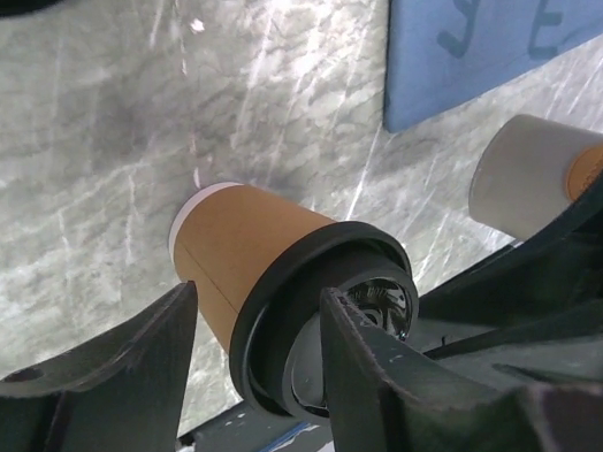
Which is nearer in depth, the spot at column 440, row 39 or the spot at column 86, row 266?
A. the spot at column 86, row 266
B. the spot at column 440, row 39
A. the spot at column 86, row 266

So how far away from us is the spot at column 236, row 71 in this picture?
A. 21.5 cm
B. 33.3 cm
A. 21.5 cm

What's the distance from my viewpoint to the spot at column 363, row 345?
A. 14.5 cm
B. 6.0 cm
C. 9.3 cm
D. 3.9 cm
C. 9.3 cm

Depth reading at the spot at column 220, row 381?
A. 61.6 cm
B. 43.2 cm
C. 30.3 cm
C. 30.3 cm

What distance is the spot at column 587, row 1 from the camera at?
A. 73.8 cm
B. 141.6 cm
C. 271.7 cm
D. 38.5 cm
D. 38.5 cm

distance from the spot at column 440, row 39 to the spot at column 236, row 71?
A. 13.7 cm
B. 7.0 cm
A. 13.7 cm

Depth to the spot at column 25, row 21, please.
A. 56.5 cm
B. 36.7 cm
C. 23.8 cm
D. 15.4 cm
D. 15.4 cm

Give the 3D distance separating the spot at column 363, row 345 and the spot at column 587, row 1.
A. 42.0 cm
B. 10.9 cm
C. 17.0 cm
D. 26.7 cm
A. 42.0 cm

